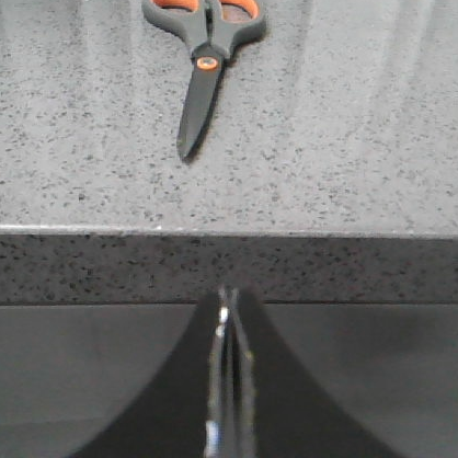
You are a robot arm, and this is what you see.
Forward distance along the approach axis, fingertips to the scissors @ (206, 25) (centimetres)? Roughly 24.1 centimetres
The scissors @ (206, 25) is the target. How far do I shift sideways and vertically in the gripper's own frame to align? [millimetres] Left: 11 millimetres, up: 46 millimetres
